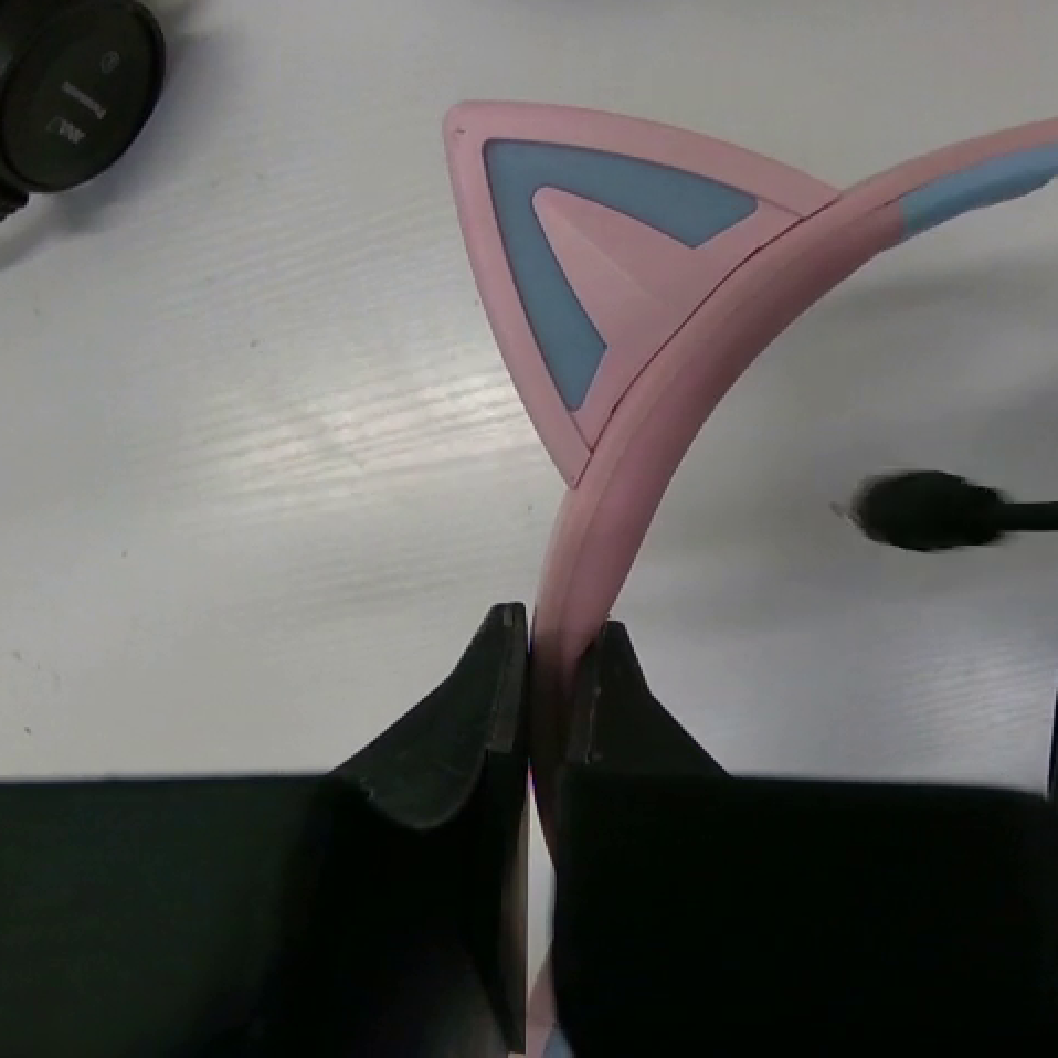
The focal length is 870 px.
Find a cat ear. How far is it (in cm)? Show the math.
Position in the image: (606, 224)
Edges: (453, 109), (683, 319)
Size in pixels = sqrt((683 - 453)^2 + (319 - 109)^2) = 311 px
Real size: about 4.2 cm
Depth = focal length * real size / size in pixels = 870 * 4.2 / 311 = 11.7 cm
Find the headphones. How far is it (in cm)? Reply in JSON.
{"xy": [27, 96], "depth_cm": 23.9}
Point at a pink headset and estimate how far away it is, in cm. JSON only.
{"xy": [646, 252], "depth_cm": 11.7}
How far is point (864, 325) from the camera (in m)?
0.285
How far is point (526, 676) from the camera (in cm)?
11.4
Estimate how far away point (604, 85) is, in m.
0.279
